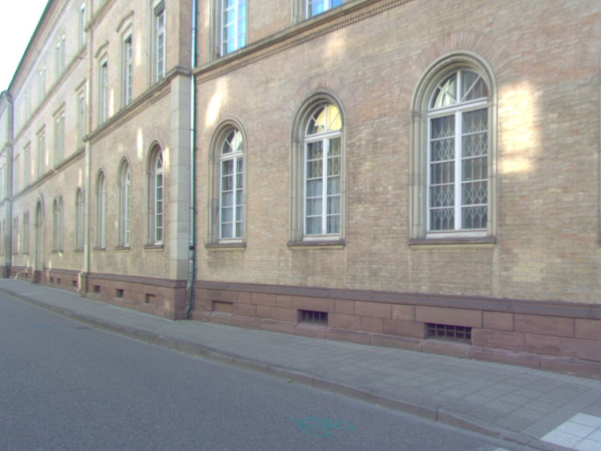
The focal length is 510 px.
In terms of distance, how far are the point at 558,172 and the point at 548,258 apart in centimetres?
113

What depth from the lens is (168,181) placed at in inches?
543

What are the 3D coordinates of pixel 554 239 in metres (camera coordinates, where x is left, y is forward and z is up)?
(-3.38, 6.46, -0.18)

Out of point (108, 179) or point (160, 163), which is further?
point (108, 179)

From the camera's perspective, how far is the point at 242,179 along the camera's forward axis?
1248cm

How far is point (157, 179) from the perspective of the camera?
15.3 meters

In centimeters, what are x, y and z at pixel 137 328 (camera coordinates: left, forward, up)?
(355, 1179, -221)

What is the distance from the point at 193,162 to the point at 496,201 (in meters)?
8.11

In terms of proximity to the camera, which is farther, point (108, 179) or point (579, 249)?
point (108, 179)

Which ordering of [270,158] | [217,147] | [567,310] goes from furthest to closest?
[217,147] → [270,158] → [567,310]

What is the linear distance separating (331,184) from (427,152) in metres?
2.44

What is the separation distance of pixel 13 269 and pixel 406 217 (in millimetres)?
39541

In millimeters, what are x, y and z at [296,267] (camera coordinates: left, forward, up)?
(72, 10246, -818)

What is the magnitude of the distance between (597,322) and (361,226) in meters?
4.17

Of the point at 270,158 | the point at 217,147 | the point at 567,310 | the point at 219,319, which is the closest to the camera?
the point at 567,310

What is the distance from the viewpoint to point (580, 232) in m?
6.26

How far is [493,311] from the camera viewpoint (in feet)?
22.9

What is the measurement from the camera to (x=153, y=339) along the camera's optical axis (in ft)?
34.4

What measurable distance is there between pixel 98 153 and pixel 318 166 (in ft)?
39.5

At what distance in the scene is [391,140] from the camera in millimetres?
8616

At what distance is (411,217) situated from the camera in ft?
27.1

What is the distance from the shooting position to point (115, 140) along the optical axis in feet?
59.0

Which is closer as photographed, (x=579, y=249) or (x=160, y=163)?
(x=579, y=249)
